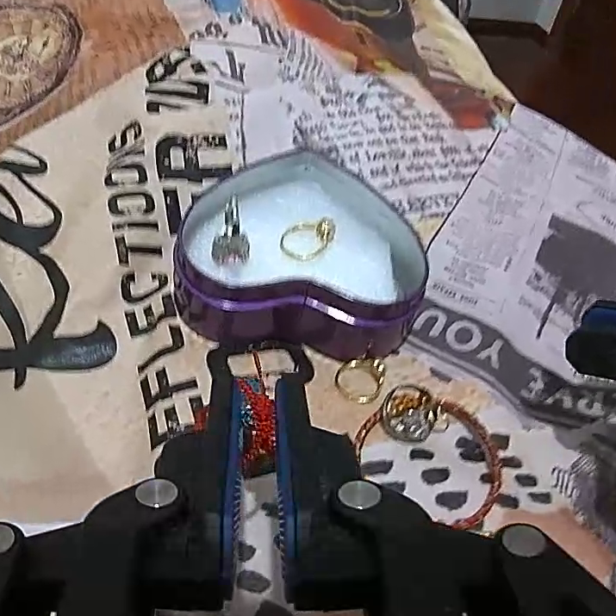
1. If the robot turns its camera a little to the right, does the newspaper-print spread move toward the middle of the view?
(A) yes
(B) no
B
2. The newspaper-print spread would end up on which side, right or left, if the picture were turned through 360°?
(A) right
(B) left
B
